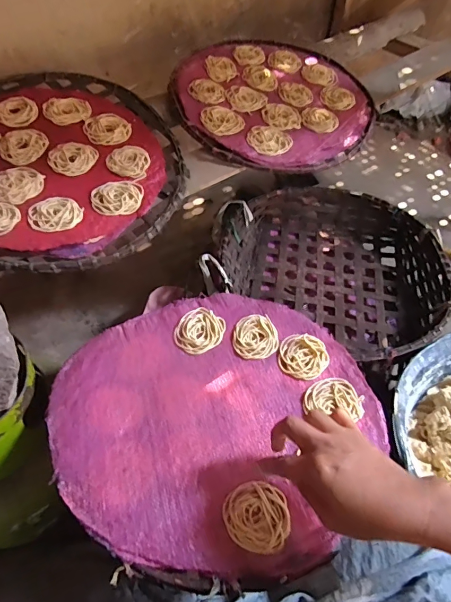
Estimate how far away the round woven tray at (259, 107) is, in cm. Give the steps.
Edges: (167, 90), (374, 122)
Real span ≈ 39.8 cm
Span in pixels = sqrt((374 - 167)^2 + (122 - 90)^2) = 209 px
Focal length ≈ 410 px
Depth = focal length * real span / span in pixels = 410 * 39.8 / 209 = 78.1 cm
